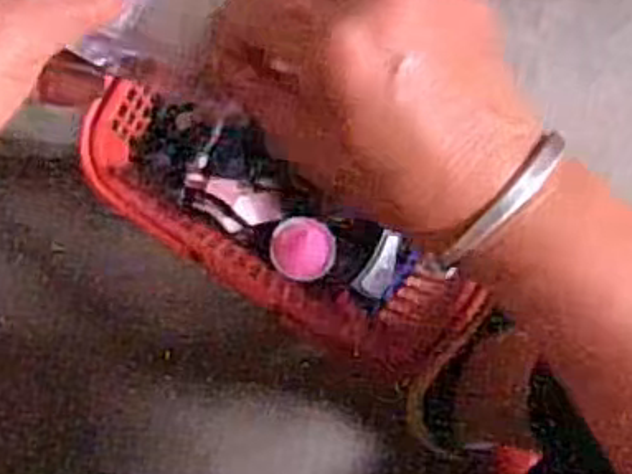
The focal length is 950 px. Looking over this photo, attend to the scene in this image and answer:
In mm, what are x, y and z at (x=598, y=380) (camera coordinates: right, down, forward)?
(89, 45, 294)

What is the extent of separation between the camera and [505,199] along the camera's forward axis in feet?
0.940

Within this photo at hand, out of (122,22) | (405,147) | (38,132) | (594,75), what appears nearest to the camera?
(405,147)

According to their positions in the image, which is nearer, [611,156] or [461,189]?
[461,189]

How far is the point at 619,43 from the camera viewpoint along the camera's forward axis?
0.796m

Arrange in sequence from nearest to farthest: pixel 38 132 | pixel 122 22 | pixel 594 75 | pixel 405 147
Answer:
pixel 405 147
pixel 122 22
pixel 38 132
pixel 594 75

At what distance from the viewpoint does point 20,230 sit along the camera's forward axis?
723 millimetres

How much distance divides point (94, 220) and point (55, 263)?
0.044 metres

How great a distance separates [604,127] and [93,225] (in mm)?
427

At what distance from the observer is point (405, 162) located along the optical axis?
0.938 ft

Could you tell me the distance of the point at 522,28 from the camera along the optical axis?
79.0cm

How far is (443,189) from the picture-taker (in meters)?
0.286

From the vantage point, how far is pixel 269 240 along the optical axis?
28.84 inches

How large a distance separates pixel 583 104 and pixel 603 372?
54.1cm

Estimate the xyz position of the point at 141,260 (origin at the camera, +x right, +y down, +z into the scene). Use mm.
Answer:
(-136, 18, 754)

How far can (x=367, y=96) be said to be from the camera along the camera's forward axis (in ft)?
0.926

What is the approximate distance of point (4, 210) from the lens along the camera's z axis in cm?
71.7

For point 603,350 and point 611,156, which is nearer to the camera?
point 603,350

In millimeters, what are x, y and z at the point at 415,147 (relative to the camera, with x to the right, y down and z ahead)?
(30, -27, 285)

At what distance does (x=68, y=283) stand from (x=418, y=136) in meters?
0.510

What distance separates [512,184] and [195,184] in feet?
1.470

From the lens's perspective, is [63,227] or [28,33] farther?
[63,227]

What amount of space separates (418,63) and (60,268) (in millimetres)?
511
